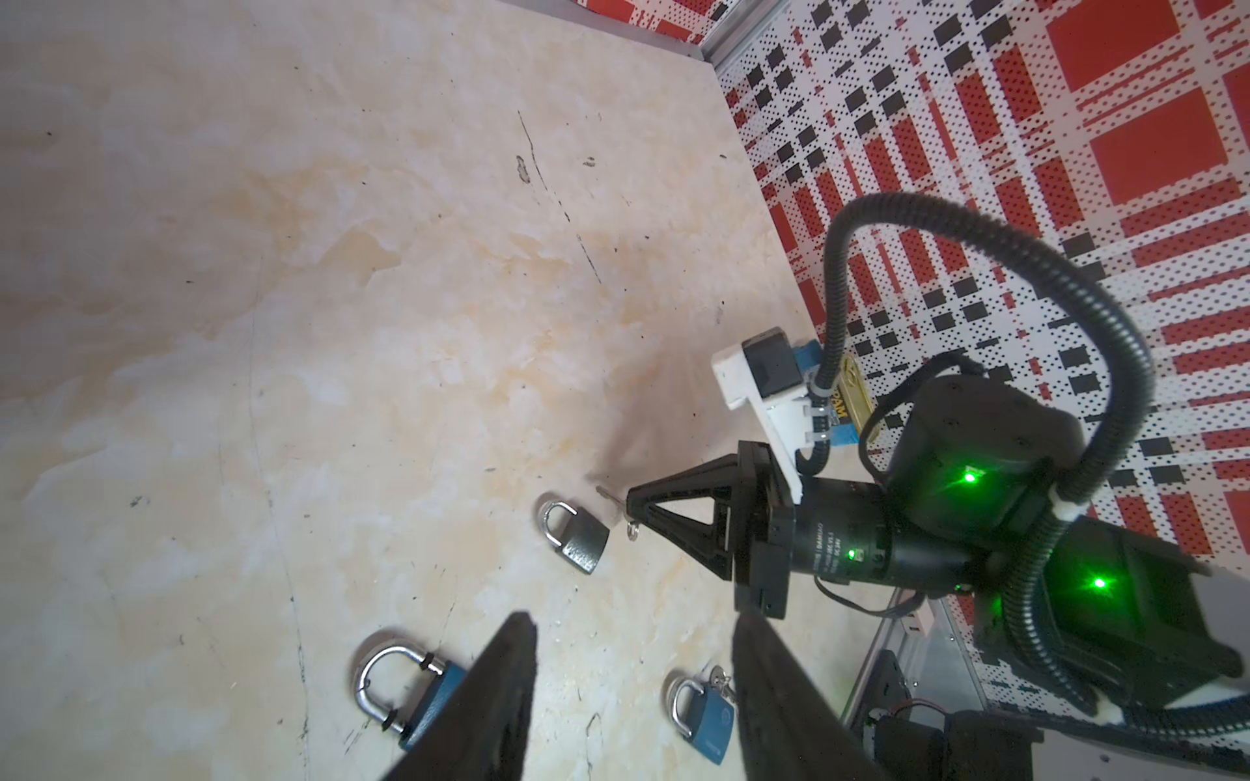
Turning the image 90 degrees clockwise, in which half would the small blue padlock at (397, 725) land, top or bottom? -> top
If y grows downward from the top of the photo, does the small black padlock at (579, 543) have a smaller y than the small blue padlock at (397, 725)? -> yes
